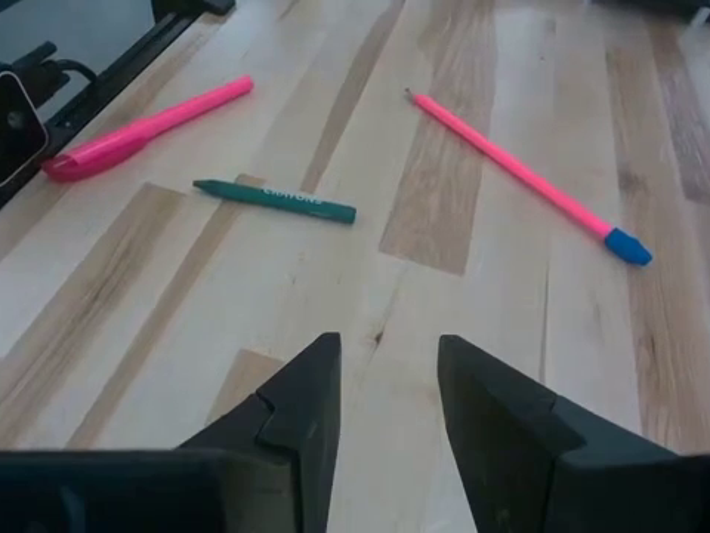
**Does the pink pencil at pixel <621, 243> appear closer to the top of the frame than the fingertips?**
Yes.

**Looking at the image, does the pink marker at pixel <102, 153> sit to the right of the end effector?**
No.

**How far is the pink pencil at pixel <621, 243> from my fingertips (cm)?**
21.5 cm.

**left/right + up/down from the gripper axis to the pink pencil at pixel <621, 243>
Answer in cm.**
Right: 14.3 cm, down: 2.4 cm.

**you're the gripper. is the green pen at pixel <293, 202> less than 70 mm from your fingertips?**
No.

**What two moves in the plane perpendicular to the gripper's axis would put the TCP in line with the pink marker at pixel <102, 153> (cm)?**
Left: 14.2 cm, up: 2.4 cm.

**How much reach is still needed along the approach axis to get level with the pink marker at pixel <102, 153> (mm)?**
168 mm.

